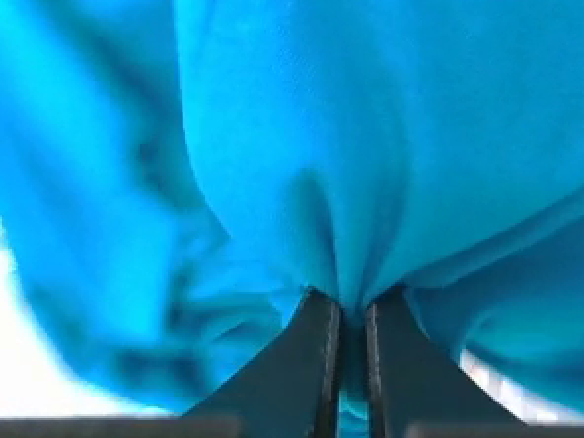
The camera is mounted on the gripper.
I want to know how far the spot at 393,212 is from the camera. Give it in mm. 143 millimeters.
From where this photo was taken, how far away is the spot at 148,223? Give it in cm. 19.0 centimeters.
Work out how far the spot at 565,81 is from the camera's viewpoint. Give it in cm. 15.5 centimeters.
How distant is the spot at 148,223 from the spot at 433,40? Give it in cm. 8.2 centimeters.
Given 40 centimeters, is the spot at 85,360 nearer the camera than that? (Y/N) Y.
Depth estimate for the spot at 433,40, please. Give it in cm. 15.3 centimeters.
